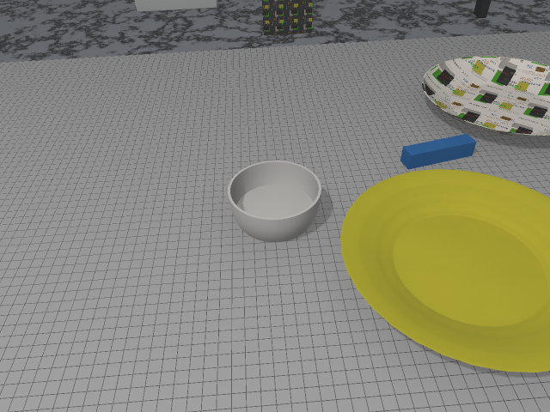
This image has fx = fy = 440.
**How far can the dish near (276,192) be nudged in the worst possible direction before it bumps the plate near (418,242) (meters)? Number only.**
0.023

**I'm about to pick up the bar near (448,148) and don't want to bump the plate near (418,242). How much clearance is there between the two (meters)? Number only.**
0.029

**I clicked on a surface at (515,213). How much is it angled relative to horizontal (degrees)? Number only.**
25

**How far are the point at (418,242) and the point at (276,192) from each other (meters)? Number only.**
0.124

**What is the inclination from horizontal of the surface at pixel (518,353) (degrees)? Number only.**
25

